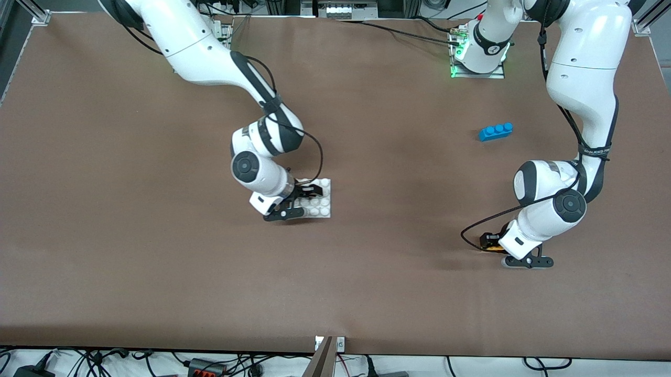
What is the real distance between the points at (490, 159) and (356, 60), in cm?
59.8
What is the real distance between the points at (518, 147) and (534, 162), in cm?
42.6
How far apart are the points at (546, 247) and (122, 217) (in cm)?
132.8
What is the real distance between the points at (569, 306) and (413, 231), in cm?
49.0
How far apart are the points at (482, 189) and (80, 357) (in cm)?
128.7
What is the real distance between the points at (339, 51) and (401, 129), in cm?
38.7
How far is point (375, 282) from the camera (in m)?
1.022
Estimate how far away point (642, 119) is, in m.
1.201
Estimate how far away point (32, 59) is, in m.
1.290
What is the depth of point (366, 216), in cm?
108.8
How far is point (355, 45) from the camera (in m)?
1.291
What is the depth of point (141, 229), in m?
1.076
